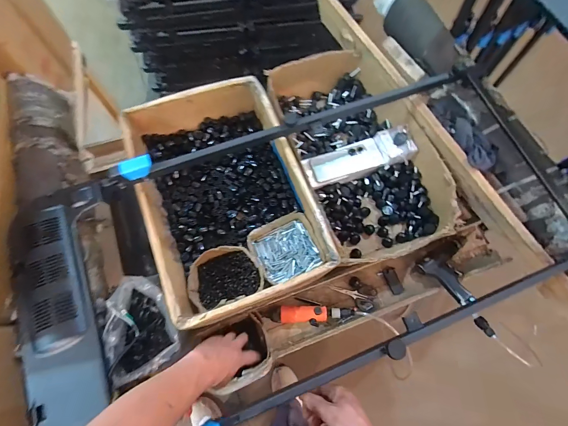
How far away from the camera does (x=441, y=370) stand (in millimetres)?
1352

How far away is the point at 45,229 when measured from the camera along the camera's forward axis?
509 millimetres

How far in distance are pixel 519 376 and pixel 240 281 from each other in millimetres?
1125

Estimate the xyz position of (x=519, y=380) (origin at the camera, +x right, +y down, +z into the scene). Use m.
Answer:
(0.873, 0.621, 1.058)

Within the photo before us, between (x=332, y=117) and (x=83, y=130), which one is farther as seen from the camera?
(x=83, y=130)

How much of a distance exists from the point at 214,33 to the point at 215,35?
0.073ft

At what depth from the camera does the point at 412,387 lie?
4.864ft

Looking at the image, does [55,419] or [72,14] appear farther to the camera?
[72,14]

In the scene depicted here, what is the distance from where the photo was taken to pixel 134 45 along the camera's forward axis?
127.6 centimetres

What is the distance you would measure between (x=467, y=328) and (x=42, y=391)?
1436mm

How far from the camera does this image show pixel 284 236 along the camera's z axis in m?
0.739

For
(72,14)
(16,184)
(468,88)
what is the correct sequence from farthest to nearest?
1. (72,14)
2. (468,88)
3. (16,184)

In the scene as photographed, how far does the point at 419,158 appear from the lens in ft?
2.581

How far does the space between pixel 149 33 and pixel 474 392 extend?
6.823ft

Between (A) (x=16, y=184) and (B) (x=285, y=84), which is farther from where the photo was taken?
(B) (x=285, y=84)

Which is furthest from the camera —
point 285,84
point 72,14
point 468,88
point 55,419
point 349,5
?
point 72,14

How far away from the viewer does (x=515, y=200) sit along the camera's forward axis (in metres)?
0.687

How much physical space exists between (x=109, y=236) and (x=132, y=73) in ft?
4.584

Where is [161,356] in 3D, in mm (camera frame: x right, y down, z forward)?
(-232, 273, 544)

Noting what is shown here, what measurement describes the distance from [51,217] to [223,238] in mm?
351

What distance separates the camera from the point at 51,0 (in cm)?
163.1

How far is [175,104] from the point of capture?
27.87 inches

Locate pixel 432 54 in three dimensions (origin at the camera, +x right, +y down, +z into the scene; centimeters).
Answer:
(41.1, -43.7, 79.1)
